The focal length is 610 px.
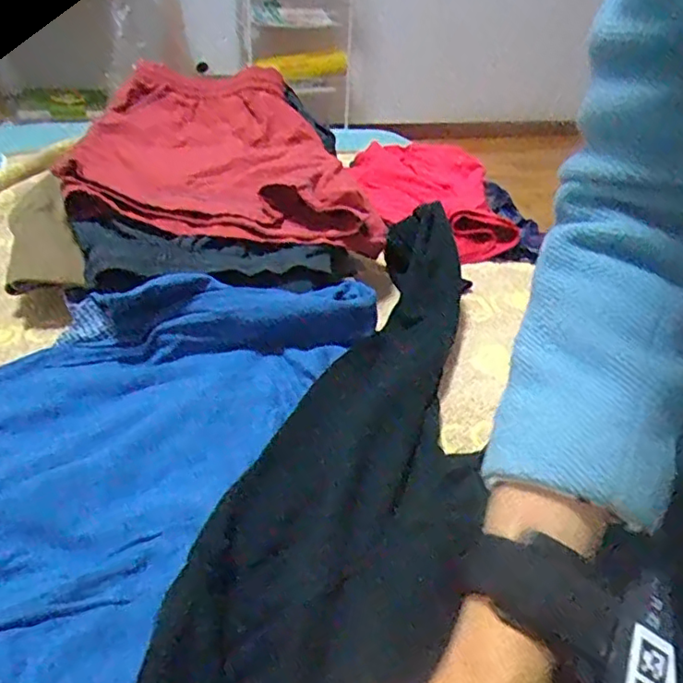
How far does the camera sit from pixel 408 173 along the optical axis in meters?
0.838

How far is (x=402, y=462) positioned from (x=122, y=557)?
0.176 metres

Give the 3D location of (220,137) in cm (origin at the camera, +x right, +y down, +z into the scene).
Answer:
(-14.5, -24.3, 72.6)

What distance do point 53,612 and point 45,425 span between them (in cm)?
13.5

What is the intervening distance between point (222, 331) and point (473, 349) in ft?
0.738

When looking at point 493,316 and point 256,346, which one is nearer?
point 256,346

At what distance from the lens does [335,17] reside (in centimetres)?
226.3

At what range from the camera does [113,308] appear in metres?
0.461

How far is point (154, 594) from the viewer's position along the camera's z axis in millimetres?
319

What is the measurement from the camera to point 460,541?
1.130 ft

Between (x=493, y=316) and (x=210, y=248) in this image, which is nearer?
(x=210, y=248)

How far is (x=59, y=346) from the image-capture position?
1.507 feet

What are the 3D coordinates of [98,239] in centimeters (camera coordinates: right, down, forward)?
(-20.2, -8.5, 50.6)

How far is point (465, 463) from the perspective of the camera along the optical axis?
0.406 meters

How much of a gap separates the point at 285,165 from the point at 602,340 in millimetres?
442

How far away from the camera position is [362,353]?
0.480 m

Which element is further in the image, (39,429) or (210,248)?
(210,248)

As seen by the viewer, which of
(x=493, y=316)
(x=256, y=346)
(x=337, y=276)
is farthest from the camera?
(x=493, y=316)

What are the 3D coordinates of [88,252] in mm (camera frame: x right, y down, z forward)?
(-208, -73, 499)

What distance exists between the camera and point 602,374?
24.6cm

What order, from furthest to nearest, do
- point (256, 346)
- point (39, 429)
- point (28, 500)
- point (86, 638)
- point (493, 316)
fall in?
point (493, 316), point (256, 346), point (39, 429), point (28, 500), point (86, 638)

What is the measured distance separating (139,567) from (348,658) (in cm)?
12.5

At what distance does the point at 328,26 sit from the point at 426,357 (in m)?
2.178
